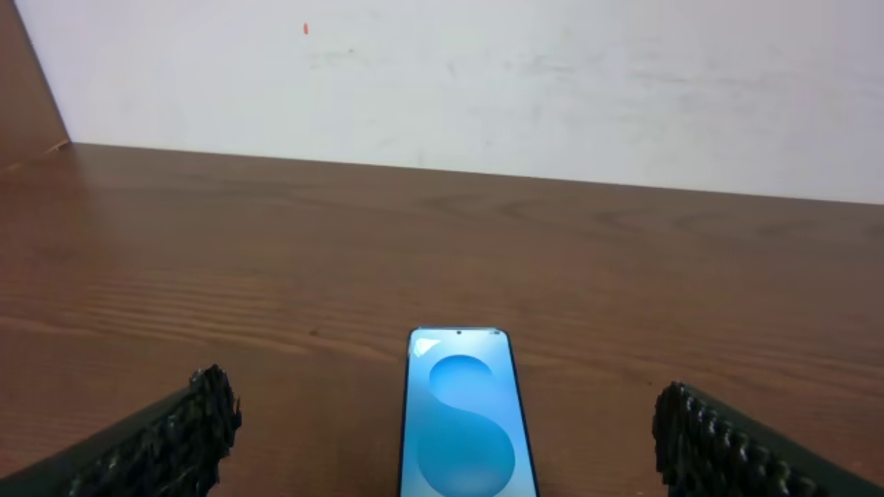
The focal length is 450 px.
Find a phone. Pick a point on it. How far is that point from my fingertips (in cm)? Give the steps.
Where the fingertips would meet: at (440, 407), depth ≈ 9.5 cm
Phone: at (464, 450), depth ≈ 25.8 cm
Forward = object depth − fingertip depth = 25.8 − 9.5 = 16.3 cm
Right of the fingertips ≈ 1.2 cm
Down from the fingertips ≈ 8.3 cm
Distance = √(forward² + right² + down²) = √(16.3² + 1.2² + 8.3²) = 18.3 cm
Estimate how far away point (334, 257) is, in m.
0.429
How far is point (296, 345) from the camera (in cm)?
33.1
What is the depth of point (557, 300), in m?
0.392
